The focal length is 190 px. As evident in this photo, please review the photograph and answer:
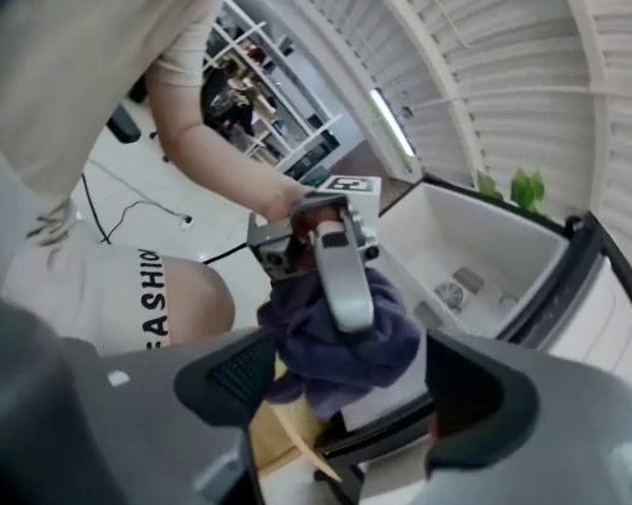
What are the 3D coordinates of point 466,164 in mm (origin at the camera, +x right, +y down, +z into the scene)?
(2098, -1250, 1964)

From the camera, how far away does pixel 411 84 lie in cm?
178.8

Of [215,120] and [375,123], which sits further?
[375,123]

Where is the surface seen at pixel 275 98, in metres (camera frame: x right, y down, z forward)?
(-0.726, -2.395, 2.425)

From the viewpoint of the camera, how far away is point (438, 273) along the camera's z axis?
0.464 m

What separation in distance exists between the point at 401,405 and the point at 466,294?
0.342 meters

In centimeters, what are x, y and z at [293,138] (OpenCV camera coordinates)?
(-41.4, -187.0, 279.4)

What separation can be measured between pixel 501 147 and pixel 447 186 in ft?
7.365

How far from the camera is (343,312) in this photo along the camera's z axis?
0.385ft

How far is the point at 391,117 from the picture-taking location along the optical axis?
2182mm

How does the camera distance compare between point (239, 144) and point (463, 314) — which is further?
point (239, 144)

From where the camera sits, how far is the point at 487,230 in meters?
0.295

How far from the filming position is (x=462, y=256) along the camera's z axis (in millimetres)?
432

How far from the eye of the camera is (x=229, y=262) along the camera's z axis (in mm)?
1597

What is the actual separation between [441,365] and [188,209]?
1.937m

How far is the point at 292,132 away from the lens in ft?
9.095

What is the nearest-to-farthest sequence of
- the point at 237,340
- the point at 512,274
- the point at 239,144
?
1. the point at 237,340
2. the point at 512,274
3. the point at 239,144

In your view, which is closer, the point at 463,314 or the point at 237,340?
the point at 237,340

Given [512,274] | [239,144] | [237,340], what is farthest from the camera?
[239,144]

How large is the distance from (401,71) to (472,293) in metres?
3.014

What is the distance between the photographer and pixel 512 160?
1.277 meters

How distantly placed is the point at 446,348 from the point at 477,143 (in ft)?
9.320

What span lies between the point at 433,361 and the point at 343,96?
13.247ft
